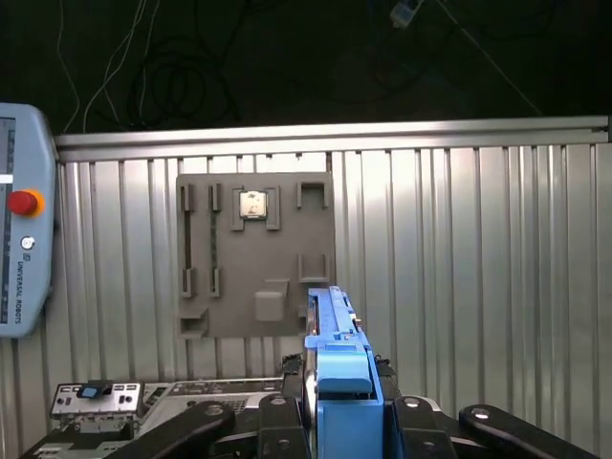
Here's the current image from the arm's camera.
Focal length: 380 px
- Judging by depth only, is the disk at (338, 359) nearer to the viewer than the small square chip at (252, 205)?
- Yep.
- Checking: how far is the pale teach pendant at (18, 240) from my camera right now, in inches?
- ~18.4 in.
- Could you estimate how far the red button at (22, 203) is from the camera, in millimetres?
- ~448 mm.
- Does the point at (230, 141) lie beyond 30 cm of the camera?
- Yep.
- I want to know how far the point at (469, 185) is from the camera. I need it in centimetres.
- ~50.6 cm.
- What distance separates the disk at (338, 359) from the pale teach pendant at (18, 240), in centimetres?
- ~50.6 cm.
